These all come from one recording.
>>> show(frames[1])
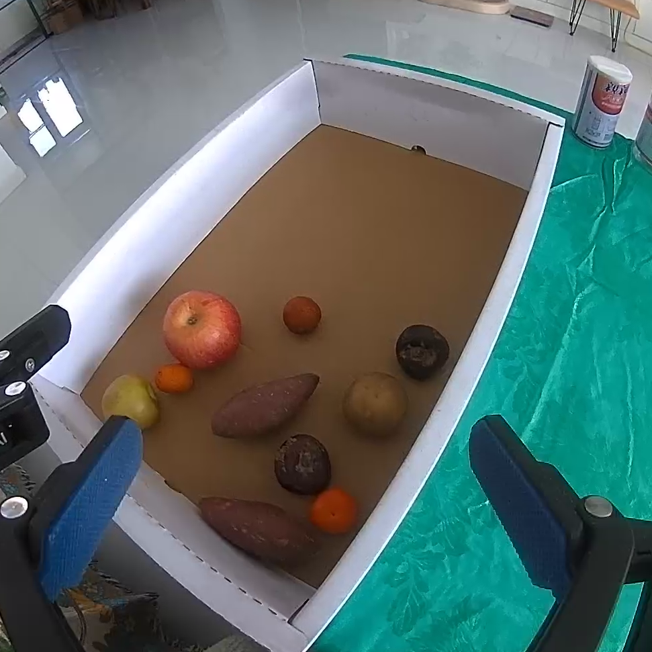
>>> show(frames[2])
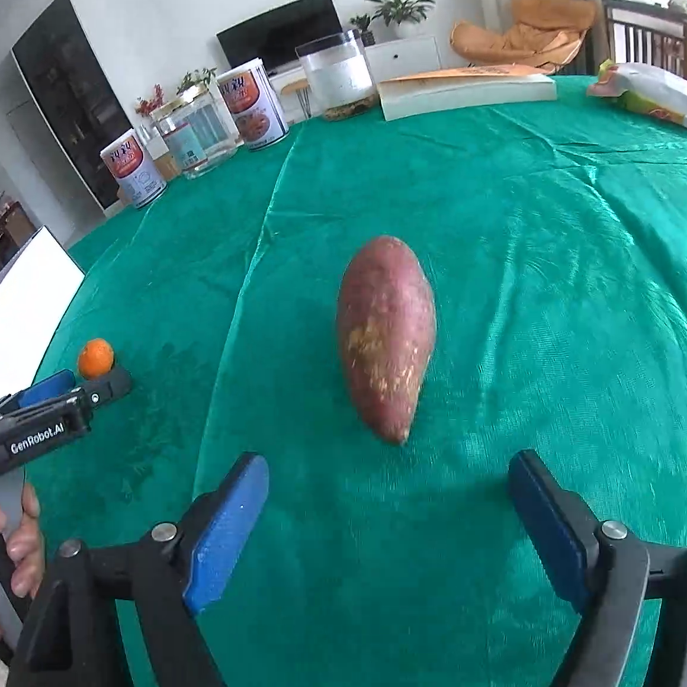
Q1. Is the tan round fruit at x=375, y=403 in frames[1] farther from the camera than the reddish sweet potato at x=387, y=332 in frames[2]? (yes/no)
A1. yes

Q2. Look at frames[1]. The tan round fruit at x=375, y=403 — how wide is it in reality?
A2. about 4.3 cm

